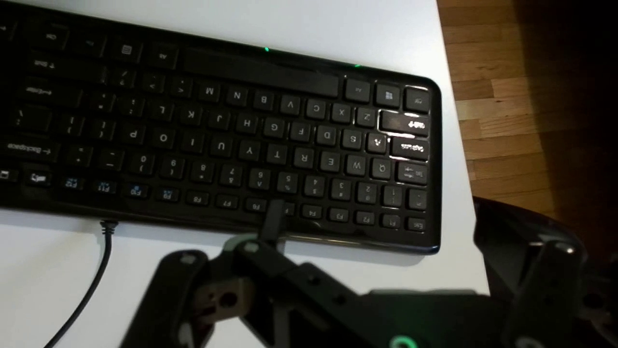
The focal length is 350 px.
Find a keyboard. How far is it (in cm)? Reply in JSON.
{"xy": [170, 127], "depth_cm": 24.0}
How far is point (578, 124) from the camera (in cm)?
115.6
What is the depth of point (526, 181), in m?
1.094
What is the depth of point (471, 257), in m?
0.275
